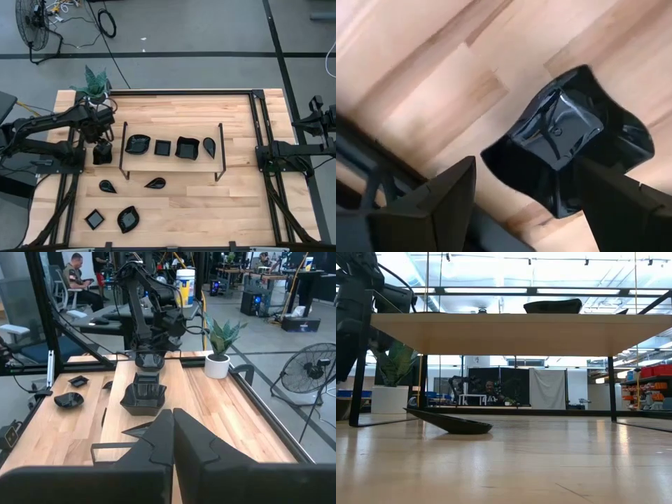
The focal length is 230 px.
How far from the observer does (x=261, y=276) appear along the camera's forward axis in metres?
4.58

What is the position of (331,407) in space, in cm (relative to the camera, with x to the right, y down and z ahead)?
(154.9, 28.5, 226.2)

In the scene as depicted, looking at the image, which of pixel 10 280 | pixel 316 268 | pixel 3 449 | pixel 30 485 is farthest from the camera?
pixel 316 268

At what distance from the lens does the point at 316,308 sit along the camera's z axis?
5.47 m

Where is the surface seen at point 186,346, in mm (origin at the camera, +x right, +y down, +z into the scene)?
(244, -438, 3227)

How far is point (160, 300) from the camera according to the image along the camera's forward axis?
0.73 m

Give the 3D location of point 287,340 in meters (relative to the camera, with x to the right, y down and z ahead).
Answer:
(1.934, -0.606, 3.804)

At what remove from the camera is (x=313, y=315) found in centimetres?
503.3

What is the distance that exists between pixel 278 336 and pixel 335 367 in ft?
6.47

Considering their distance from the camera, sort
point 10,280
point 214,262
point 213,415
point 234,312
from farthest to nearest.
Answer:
point 214,262 → point 234,312 → point 10,280 → point 213,415

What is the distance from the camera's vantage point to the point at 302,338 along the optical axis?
12.702ft

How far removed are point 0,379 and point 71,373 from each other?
218.6 cm

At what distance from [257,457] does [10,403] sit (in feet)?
7.58

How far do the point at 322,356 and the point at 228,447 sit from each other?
7.970ft

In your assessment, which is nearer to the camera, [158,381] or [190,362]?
[158,381]

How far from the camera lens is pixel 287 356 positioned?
10.636 feet

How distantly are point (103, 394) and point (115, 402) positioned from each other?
31.8cm

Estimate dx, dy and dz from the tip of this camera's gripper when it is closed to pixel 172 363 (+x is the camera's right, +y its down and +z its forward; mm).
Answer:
(10, -65, 588)

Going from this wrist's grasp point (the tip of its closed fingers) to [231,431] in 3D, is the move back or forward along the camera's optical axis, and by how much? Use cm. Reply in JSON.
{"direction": "forward", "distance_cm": 54.5}

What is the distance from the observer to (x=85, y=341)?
922 mm

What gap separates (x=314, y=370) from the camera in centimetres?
213.8

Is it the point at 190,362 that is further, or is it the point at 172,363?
the point at 190,362

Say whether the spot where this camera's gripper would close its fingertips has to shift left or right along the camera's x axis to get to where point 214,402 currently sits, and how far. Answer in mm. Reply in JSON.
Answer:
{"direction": "right", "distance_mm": 154}

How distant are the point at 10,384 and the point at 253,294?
4703 mm

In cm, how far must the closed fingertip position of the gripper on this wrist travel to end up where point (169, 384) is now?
48.2

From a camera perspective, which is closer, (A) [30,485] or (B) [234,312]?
(A) [30,485]
